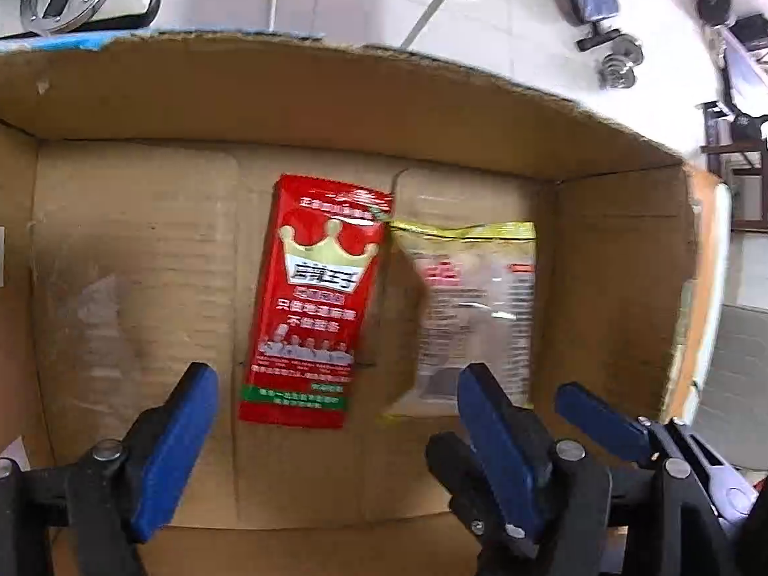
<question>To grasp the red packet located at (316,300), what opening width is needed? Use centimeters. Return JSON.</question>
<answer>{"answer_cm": 5.5}</answer>
